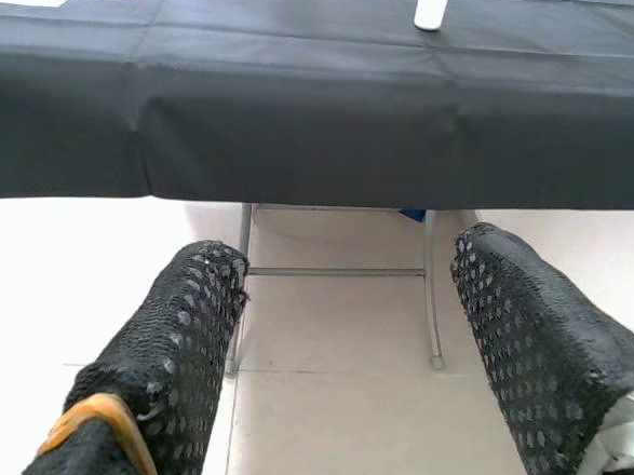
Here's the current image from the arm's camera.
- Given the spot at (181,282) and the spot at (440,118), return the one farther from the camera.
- The spot at (440,118).
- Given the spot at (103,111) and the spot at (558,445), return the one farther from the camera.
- The spot at (103,111).
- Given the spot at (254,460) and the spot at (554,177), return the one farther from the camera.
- The spot at (254,460).
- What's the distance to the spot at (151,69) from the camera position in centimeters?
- 28.8 cm.
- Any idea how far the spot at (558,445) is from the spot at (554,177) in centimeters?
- 33.0 cm.
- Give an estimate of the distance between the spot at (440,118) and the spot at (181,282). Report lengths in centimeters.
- 27.9 cm.
